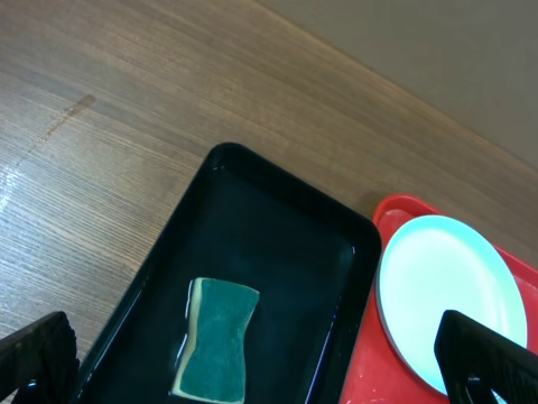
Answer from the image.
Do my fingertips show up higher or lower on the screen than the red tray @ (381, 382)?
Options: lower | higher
higher
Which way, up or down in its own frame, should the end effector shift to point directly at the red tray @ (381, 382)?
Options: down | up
down
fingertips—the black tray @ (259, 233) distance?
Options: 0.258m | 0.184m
0.258m
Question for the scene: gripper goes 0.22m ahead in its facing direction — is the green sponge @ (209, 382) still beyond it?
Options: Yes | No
No
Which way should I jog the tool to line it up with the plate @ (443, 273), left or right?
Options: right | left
right
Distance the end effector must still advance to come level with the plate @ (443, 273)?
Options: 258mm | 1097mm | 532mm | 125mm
258mm
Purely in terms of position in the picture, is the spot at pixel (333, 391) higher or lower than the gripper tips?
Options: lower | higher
lower
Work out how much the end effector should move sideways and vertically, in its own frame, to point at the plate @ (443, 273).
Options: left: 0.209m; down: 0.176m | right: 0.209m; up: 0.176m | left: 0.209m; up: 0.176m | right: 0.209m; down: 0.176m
right: 0.209m; down: 0.176m
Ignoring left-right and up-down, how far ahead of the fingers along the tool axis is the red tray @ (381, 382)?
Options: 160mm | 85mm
160mm
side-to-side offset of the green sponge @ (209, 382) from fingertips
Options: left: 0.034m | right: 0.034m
left: 0.034m
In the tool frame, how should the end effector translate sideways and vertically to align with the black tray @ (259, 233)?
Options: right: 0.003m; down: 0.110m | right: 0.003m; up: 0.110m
right: 0.003m; down: 0.110m
